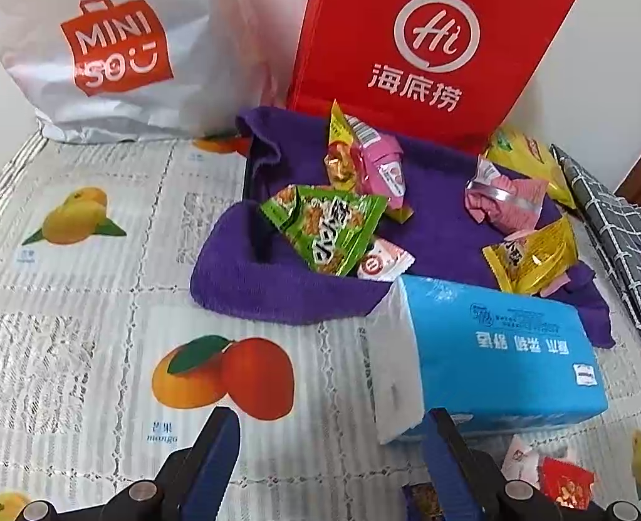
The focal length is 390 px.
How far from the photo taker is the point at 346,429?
203 millimetres

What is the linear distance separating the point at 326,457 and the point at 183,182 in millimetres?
239

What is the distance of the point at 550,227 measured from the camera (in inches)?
10.74

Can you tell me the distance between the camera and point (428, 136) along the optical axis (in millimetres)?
391

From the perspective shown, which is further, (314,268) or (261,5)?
(261,5)

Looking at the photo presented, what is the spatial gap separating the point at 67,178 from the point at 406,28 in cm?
32.9

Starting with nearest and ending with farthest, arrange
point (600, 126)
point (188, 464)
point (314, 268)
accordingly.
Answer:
point (188, 464) < point (314, 268) < point (600, 126)

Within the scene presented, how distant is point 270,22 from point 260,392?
0.406 meters

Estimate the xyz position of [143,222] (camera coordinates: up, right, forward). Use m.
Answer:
(0.032, -0.132, 0.268)

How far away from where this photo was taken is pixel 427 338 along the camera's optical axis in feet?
0.610

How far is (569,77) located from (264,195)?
19.97 inches

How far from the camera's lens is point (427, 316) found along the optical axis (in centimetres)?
19.5

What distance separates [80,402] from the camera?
17.2 centimetres

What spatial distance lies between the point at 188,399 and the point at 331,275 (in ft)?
0.354

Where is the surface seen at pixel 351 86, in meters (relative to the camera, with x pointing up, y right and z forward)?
(0.173, 0.029, 0.353)

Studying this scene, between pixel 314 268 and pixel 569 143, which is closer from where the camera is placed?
pixel 314 268

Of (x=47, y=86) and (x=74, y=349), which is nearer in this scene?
(x=74, y=349)

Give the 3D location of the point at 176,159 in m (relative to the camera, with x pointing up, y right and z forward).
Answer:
(0.094, -0.129, 0.324)

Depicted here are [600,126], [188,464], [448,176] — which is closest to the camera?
[188,464]

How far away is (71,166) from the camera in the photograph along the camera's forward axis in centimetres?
29.4

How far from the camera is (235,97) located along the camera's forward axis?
0.335m

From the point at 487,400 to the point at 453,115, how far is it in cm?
30.7

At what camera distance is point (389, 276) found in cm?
25.2
